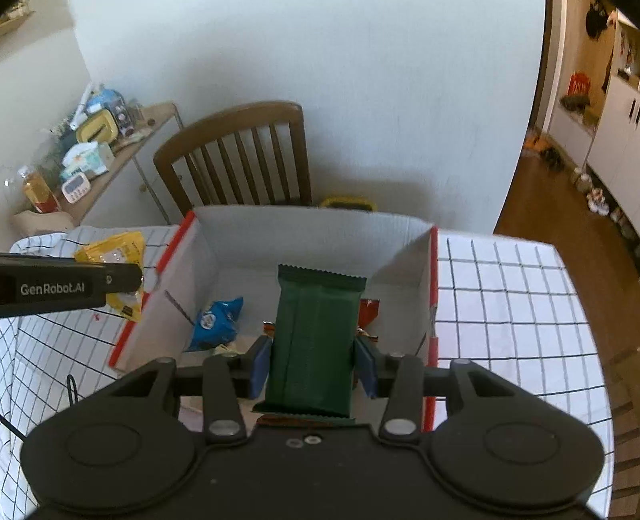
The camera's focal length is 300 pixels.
| distance from the surface at (294, 435) to the surface at (448, 167) | 1.170 m. |
| the surface at (294, 435) or the surface at (357, 268) farther away | The surface at (357, 268). |
| nearer the camera, the surface at (384, 82) or the surface at (448, 167) | The surface at (384, 82). |
| distance from the surface at (357, 268) to the surface at (113, 398) | 0.317 m. |
